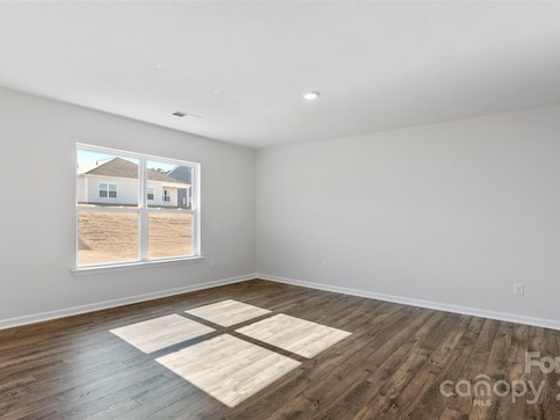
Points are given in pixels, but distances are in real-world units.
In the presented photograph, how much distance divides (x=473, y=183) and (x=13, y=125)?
536cm

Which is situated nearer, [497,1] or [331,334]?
[497,1]

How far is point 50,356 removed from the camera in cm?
268

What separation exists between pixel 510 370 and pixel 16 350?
13.5ft

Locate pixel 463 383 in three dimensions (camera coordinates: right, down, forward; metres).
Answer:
(1.34, 1.27, 2.41)

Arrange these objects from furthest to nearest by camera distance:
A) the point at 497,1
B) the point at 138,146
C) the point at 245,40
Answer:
the point at 138,146 → the point at 245,40 → the point at 497,1

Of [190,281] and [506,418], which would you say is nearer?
[506,418]

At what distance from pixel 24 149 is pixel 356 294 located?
4692mm

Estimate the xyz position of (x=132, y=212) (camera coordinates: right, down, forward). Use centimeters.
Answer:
(-208, 4, 453)

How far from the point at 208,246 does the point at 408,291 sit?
3.19 m

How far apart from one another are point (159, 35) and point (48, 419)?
2.55 metres

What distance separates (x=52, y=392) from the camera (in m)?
2.16

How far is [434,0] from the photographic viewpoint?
1921 millimetres

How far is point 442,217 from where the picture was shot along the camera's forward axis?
173 inches

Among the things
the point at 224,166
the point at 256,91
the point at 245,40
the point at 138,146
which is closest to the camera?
the point at 245,40

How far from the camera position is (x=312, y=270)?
559 cm

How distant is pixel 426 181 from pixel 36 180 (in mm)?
4815

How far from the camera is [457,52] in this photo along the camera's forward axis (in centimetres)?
255

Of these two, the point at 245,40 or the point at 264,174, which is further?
the point at 264,174

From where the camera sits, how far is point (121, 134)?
14.0 feet

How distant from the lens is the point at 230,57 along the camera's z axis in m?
2.61

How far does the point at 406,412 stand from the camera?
2031mm

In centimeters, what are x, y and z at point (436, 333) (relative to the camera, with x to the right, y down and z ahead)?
(164, 130, 344)
